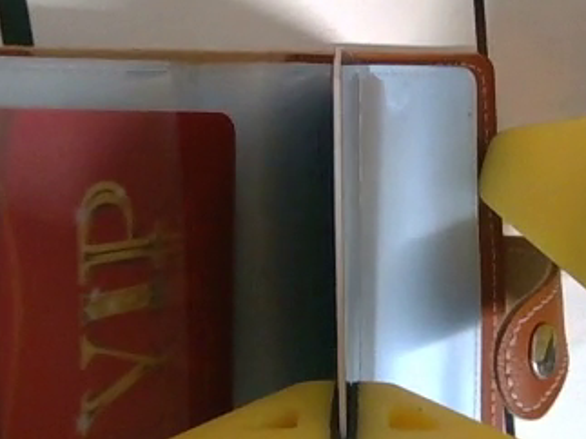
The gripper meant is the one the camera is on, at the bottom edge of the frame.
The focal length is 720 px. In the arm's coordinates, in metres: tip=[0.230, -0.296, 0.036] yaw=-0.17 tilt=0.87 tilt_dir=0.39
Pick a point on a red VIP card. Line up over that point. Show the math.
Red VIP card: pixel (0, 283)
Where the gripper would land: (248, 379)
Offset right in the image: about -0.036 m
Offset up in the image: about 0.020 m
Image right, in the arm's axes = (cos(yaw), sin(yaw)) = (cos(-0.17), sin(-0.17)) = (0.986, -0.169)
Image up, in the arm's axes = (-sin(yaw), cos(yaw)) = (0.169, 0.986)
Move = offset right * image right + offset up * image up = -0.036 * (0.986, -0.169) + 0.020 * (0.169, 0.986) = (-0.032, 0.026) m
Goal = tip + move = (0.230, -0.296) + (-0.032, 0.026) = (0.198, -0.270) m
Length of the move = sqrt((-0.032)^2 + 0.026^2) = 0.041 m
Lined up before moving (within 0.02 m)? 0.041 >= 0.02, so no
